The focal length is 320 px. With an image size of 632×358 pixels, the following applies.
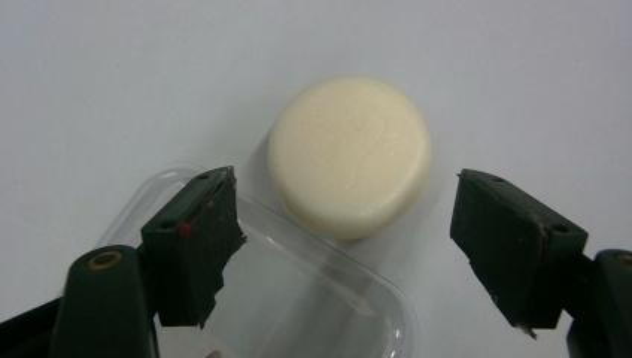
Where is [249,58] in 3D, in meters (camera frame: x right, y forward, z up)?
(-0.037, 0.179, 0.067)

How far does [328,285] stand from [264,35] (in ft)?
0.457

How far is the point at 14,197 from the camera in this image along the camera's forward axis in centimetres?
16.2

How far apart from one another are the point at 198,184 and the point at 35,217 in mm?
131

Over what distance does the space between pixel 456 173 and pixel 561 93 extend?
0.073m

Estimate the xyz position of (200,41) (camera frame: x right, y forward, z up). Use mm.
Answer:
(-66, 183, 79)

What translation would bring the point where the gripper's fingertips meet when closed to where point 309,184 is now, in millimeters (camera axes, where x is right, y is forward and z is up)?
(-12, 8, 6)

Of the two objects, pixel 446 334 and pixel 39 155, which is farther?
pixel 39 155

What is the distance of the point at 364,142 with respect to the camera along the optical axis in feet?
0.413

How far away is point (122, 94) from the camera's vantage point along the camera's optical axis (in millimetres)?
176

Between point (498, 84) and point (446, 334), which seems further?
point (498, 84)

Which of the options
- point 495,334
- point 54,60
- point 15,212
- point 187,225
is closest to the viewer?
point 187,225

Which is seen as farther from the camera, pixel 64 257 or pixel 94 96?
pixel 94 96

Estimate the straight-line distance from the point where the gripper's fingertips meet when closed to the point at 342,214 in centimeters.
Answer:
0.8

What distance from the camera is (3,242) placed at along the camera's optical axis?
0.514ft

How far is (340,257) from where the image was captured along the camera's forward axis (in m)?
0.149

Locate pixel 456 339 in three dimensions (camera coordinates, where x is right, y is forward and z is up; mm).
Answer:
(60, 138, -69)

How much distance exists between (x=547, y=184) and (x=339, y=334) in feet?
0.398

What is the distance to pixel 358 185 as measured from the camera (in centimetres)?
12.2

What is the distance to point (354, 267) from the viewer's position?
5.80 inches

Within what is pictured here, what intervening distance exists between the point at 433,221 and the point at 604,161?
3.56 inches

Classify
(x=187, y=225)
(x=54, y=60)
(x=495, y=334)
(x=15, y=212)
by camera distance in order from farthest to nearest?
(x=54, y=60) > (x=15, y=212) > (x=495, y=334) > (x=187, y=225)

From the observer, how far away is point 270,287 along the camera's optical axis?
14.6 cm

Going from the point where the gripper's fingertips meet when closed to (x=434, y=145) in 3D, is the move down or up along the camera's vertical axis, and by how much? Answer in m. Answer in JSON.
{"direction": "up", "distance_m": 0.024}

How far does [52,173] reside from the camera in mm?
165

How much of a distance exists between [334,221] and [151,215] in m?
0.095

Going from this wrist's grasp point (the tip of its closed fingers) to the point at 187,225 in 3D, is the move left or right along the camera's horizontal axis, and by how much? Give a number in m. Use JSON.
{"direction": "left", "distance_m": 0.037}
